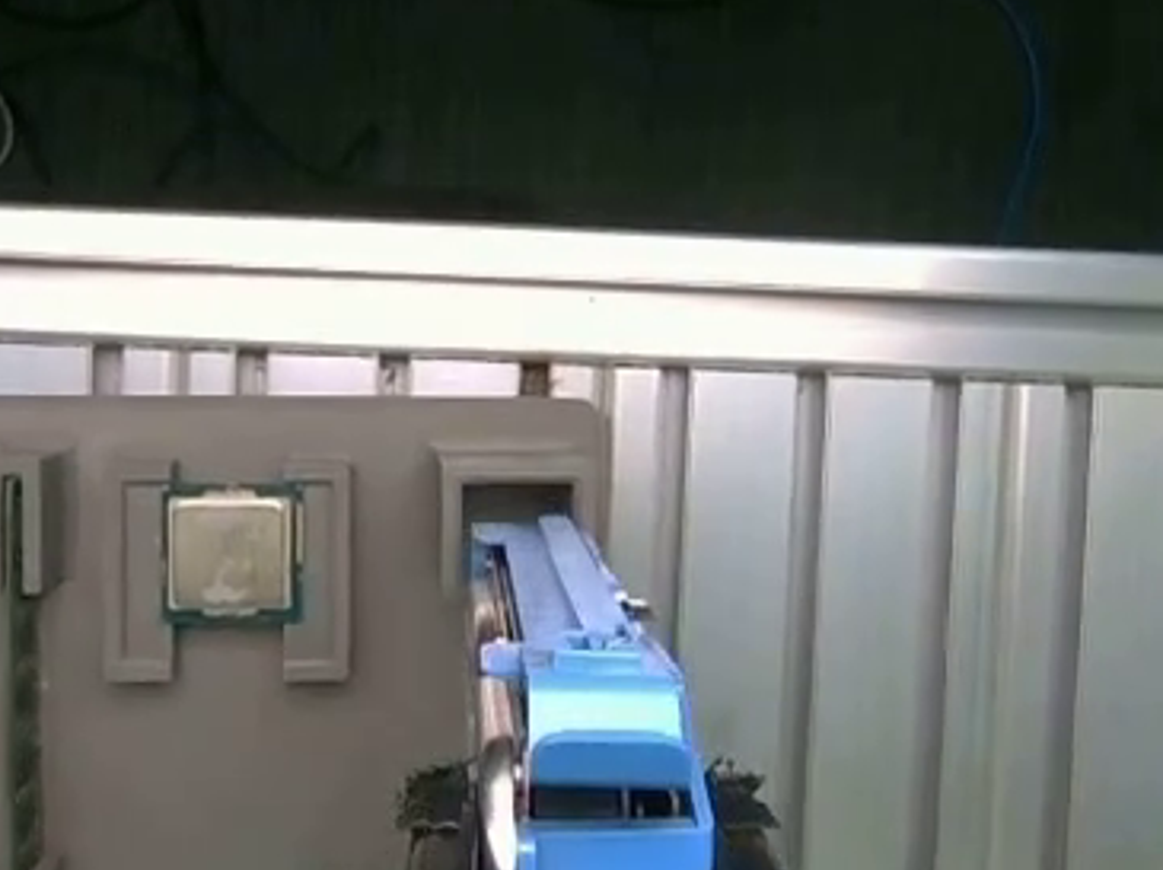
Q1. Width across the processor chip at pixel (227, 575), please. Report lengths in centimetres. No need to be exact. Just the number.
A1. 3

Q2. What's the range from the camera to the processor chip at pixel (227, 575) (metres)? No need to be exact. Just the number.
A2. 0.33

